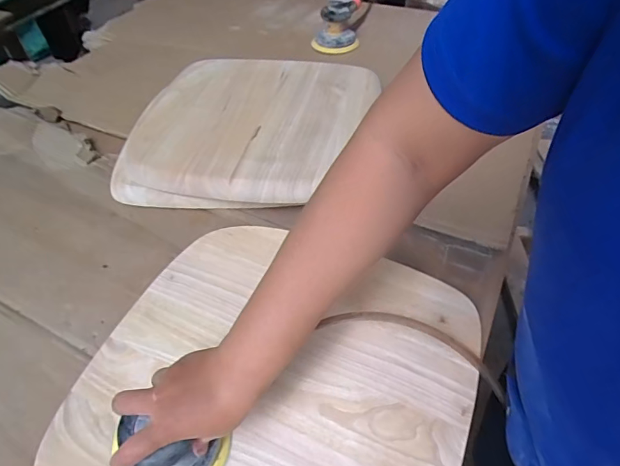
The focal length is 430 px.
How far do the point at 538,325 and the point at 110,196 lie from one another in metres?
0.68

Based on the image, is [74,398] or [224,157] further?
[224,157]

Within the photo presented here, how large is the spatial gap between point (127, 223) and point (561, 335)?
24.88 inches

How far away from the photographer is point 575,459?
0.26 metres

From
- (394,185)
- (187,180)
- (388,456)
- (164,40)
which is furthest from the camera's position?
(164,40)

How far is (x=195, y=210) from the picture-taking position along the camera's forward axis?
2.288 ft

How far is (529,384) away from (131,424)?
33.5 centimetres

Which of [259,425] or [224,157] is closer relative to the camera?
[259,425]

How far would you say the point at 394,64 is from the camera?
999mm

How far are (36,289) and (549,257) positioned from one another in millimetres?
661

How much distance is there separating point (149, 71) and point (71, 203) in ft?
1.85

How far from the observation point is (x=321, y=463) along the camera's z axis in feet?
1.41

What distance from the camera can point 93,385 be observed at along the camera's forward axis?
49.7 centimetres

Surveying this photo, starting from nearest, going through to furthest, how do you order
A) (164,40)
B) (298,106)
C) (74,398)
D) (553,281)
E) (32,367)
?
1. (553,281)
2. (74,398)
3. (32,367)
4. (298,106)
5. (164,40)

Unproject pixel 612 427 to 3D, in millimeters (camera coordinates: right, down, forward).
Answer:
(158, 102, 223)

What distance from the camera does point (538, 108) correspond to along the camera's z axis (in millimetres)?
258

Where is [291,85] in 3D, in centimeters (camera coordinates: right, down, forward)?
(-3.6, -28.4, 82.3)

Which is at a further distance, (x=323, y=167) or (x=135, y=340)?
(x=323, y=167)

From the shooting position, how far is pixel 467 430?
436 millimetres

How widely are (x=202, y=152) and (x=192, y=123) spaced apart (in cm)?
8.3

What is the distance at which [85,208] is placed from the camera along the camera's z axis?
2.382 ft

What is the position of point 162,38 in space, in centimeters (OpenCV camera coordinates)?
(-38.9, -51.1, 112.2)

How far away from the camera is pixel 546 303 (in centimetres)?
27.0
